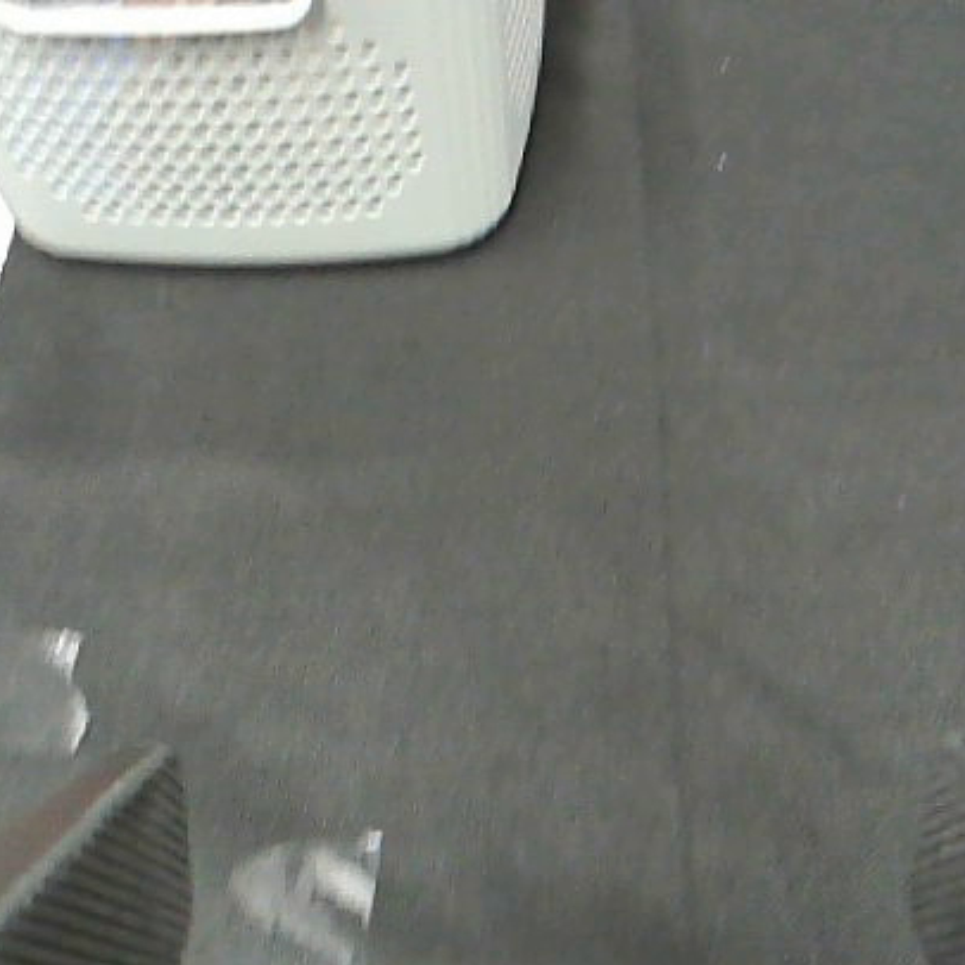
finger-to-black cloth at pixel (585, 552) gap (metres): 0.28
